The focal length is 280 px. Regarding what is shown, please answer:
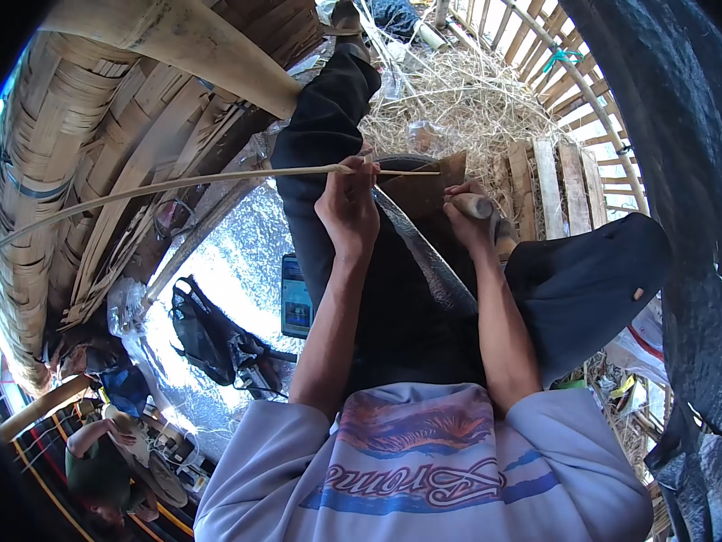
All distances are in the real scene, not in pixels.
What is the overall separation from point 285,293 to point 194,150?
36.0cm

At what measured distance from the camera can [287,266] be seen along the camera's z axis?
1.859 ft

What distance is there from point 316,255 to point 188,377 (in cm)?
68.5

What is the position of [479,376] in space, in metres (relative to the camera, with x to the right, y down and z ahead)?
(0.170, 0.157, 0.358)

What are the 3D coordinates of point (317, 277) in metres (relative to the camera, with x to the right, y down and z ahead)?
(-0.062, 0.010, 0.393)

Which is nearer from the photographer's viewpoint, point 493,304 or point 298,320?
point 493,304

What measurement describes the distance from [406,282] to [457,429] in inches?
10.10

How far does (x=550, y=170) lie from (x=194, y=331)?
3.666 ft

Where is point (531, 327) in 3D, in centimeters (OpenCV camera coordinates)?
(24.8, 8.5, 34.5)

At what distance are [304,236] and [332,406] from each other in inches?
9.37

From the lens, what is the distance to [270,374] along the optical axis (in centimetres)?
61.0

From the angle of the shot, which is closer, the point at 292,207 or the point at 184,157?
the point at 292,207

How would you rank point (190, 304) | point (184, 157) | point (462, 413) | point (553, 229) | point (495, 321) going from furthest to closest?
point (553, 229) > point (190, 304) > point (184, 157) > point (495, 321) > point (462, 413)

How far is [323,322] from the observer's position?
357 millimetres

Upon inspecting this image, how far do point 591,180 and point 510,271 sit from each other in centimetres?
58.4

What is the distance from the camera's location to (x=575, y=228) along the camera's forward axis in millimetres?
677

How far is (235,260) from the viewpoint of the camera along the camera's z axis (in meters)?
0.60

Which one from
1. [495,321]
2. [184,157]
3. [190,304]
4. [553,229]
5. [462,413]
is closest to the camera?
[462,413]

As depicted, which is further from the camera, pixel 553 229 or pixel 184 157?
pixel 553 229

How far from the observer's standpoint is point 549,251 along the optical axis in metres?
0.42

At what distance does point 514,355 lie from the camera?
32.2 centimetres

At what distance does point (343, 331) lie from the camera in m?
0.35

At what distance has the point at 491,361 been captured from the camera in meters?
0.35
